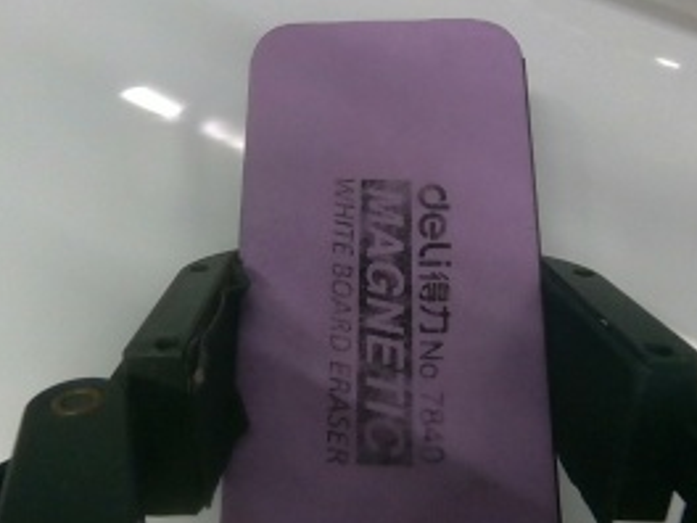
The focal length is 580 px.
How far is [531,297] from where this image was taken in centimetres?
8.3

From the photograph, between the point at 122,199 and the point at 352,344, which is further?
the point at 122,199

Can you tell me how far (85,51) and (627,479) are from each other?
0.464 ft

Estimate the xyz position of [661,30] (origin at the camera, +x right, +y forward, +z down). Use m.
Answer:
(0.076, 0.142, -0.056)

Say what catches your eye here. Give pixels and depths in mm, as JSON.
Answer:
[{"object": "purple whiteboard eraser", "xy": [392, 281], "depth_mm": 84}]

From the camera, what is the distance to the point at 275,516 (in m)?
0.08

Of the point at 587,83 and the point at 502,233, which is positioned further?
the point at 587,83

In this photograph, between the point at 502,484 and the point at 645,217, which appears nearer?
the point at 502,484

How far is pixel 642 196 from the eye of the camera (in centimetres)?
13.1

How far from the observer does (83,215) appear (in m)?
0.13

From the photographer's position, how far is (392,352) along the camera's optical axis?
0.08m

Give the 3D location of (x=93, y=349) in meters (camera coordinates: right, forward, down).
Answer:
(-0.054, 0.118, 0.019)

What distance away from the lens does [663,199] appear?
0.428 ft

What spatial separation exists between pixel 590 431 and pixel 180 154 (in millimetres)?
100

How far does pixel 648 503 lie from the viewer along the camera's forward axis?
72 millimetres

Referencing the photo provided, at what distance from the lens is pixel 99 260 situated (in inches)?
4.86

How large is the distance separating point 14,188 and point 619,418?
0.13 metres
